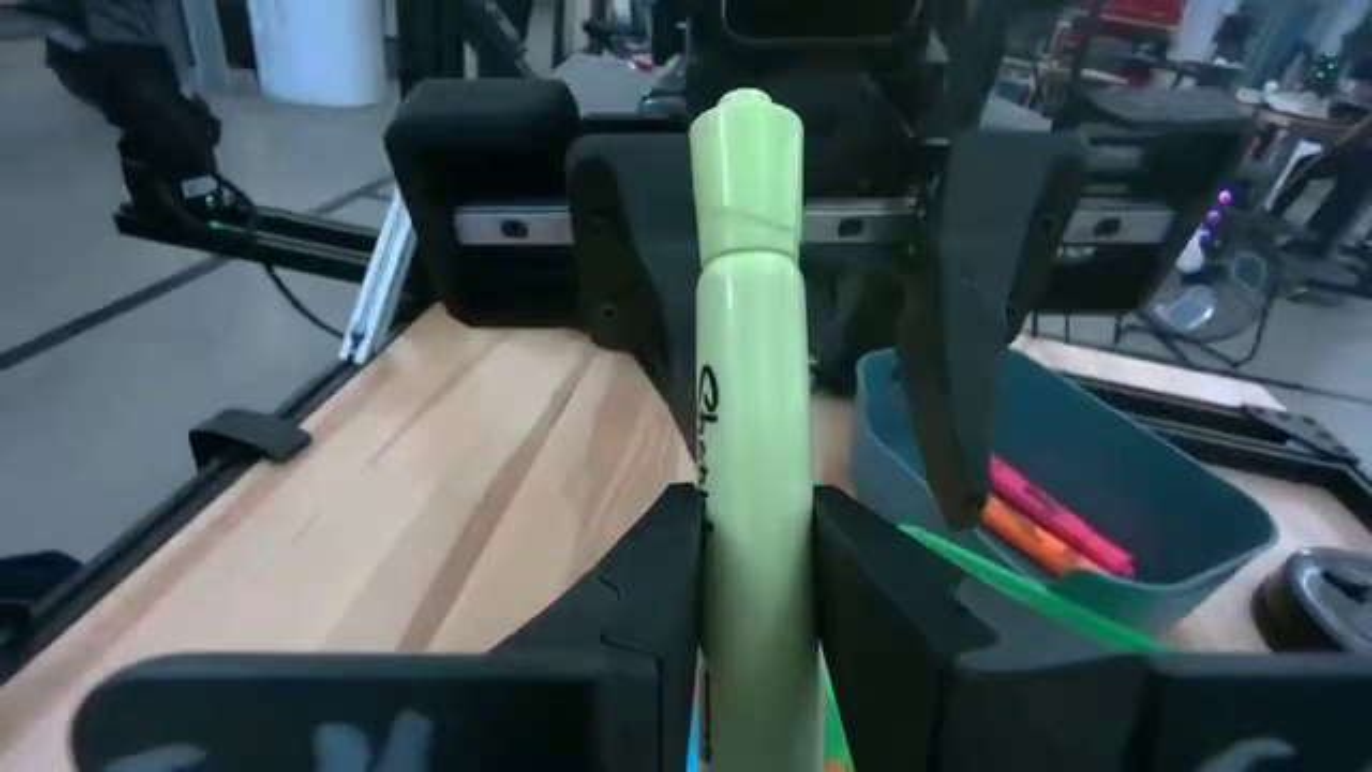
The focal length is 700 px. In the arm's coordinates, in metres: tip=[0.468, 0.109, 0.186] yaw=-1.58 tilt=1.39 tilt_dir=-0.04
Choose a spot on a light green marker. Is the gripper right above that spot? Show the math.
Light green marker: pixel (751, 365)
Where the gripper would land: (755, 507)
Error right in the picture ≈ -0.007 m
Error up in the picture ≈ 0.002 m
Picture right, in the arm's axes = (cos(yaw), sin(yaw)) = (cos(-1.58), sin(-1.58)) = (-0.009, -1.000)
Picture up, in the arm's axes = (-sin(yaw), cos(yaw)) = (1.000, -0.009)
Move = error right × picture right + error up × picture up = -0.007 × (-0.009, -1.000) + 0.002 × (1.000, -0.009) = (0.002, 0.007) m
New position = tip + move = (0.468, 0.109) + (0.002, 0.007) = (0.470, 0.116) m
Distance to move = √(0.002² + 0.007²) = 0.007 m
Lined up (within 0.02 m)? 0.007 < 0.02, so yes
